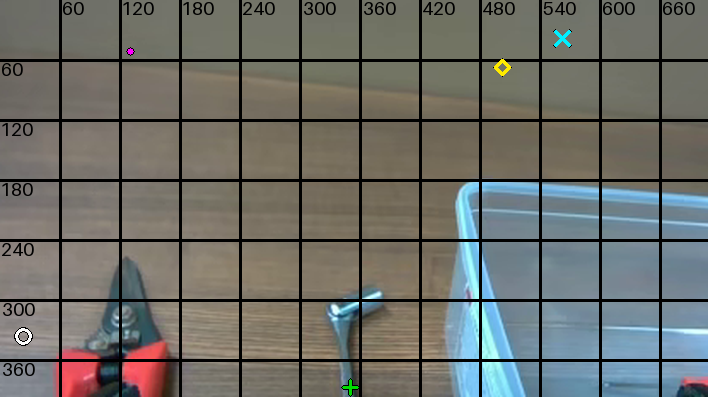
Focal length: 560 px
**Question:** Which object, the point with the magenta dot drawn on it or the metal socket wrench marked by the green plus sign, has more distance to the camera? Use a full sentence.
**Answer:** When the point with the magenta dot drawn on it and the metal socket wrench marked by the green plus sign are compared by camera distance, the farther is the point with the magenta dot drawn on it.

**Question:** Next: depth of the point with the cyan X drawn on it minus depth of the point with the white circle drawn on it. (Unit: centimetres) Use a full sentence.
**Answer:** Behind the point with the white circle drawn on it, at a greater camera distance, sits the point with the cyan X drawn on it, by 27.7 cm.

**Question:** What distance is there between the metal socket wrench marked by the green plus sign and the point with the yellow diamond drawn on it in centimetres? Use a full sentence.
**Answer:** As the crow flies, the metal socket wrench marked by the green plus sign to the point with the yellow diamond drawn on it is 43.1 cm.

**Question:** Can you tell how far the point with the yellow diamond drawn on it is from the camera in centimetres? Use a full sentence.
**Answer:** The distance between the lens and the point with the yellow diamond drawn on it is 60.1 cm.

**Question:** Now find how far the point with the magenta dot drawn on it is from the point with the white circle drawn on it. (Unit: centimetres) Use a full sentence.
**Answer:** distance from the point with the white circle drawn on it to the point with the magenta dot drawn on it is roughly 37.8 cm

